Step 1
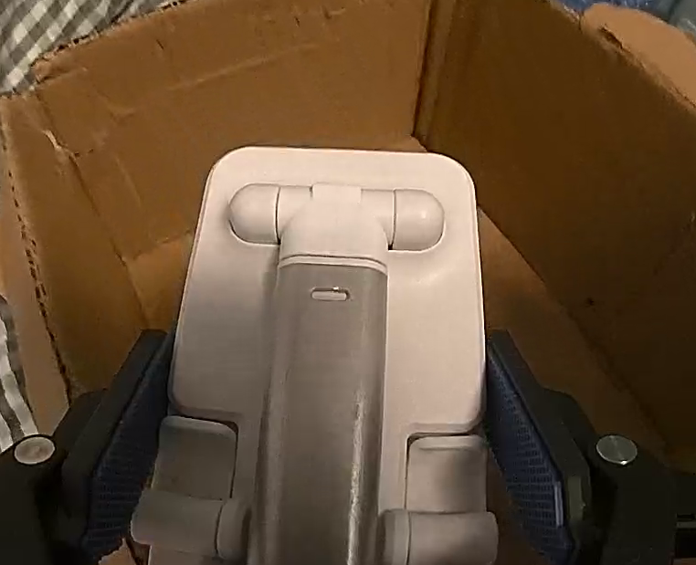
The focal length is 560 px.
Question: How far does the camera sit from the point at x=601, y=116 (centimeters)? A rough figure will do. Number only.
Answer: 23

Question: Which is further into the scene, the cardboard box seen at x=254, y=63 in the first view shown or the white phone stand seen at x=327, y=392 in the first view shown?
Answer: cardboard box

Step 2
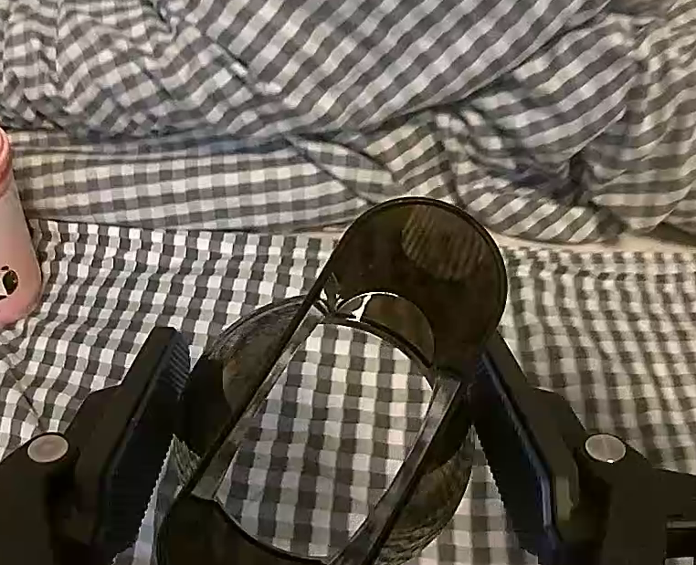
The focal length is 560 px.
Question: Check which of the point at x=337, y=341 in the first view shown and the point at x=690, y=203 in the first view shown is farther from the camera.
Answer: point at x=690, y=203 in the first view shown

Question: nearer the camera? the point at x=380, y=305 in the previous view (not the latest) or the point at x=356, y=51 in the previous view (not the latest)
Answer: point at x=380, y=305 in the previous view (not the latest)

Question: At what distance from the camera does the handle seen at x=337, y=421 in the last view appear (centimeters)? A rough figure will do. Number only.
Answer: 33

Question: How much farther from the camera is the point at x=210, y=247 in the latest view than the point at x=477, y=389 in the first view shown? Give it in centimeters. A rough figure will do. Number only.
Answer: 31

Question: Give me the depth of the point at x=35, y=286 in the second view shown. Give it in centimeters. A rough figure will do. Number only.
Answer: 38

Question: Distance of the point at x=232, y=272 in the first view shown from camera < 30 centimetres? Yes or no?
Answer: Yes.

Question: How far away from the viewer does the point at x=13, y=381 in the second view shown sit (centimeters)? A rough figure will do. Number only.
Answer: 32

